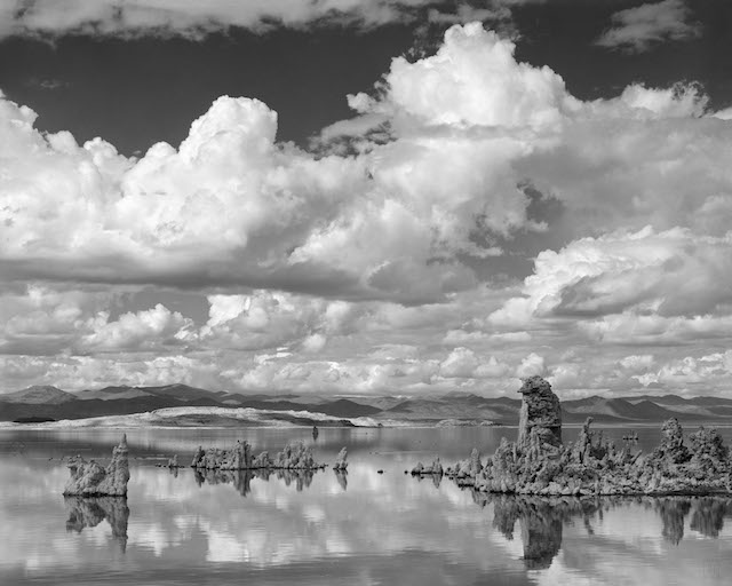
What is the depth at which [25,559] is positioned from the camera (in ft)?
193

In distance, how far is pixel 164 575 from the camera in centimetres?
5388

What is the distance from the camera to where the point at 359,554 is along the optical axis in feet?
201

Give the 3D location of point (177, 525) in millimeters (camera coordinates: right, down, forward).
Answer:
(-14582, 18039, 74812)

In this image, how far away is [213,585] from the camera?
50812 millimetres

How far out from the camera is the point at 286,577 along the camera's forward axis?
53312mm

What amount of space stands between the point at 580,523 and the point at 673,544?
419 inches

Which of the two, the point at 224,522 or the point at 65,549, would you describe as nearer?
the point at 65,549

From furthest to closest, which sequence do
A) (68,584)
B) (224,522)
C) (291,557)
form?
(224,522) → (291,557) → (68,584)

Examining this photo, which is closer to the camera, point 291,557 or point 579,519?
point 291,557

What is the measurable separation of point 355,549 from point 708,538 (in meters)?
25.7

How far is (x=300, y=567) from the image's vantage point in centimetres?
5659

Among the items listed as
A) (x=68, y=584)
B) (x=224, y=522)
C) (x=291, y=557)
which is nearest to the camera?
(x=68, y=584)

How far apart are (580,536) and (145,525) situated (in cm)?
3278

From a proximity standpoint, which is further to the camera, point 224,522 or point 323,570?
point 224,522

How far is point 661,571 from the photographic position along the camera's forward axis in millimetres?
56156

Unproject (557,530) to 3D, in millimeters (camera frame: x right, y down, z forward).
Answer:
(14388, 17825, 72500)

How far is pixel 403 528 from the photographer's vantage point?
74.4m

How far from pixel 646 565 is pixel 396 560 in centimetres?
1504

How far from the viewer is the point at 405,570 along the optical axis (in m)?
55.9

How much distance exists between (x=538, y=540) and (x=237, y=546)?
20.9 m

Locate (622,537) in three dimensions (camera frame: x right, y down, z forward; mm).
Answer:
(18204, 17312, 68438)

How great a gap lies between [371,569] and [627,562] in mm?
15959
